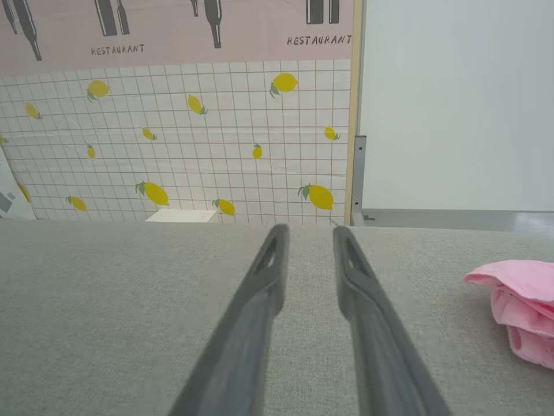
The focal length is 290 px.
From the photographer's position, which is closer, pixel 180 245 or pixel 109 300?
pixel 109 300

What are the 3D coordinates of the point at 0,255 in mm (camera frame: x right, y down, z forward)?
(-394, 67, 425)

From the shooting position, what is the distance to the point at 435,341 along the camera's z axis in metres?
0.23

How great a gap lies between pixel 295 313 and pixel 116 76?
3.054 ft

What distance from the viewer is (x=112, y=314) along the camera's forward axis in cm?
29.4

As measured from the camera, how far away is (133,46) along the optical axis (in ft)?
2.75

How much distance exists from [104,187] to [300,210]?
71.3 centimetres

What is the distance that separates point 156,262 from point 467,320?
0.36 metres

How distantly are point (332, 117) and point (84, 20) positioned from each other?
2.492 feet

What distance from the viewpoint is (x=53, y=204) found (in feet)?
3.76

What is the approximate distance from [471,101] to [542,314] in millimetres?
895

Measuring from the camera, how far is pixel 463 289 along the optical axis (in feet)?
0.95

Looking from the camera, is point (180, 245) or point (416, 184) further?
point (416, 184)

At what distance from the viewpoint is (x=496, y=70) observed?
0.81 meters

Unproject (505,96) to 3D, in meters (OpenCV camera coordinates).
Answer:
(0.722, -0.352, 0.829)

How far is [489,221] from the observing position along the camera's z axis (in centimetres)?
101.9

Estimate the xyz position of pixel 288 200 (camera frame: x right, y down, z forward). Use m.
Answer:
(0.043, -0.025, 0.956)

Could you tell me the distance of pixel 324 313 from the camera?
0.27m

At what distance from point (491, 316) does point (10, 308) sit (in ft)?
1.61

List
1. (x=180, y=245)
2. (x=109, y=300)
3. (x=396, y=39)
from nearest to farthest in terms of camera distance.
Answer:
1. (x=109, y=300)
2. (x=180, y=245)
3. (x=396, y=39)

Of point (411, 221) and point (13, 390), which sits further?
point (411, 221)

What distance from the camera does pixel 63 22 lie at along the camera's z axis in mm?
844

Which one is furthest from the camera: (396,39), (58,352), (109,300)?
(396,39)
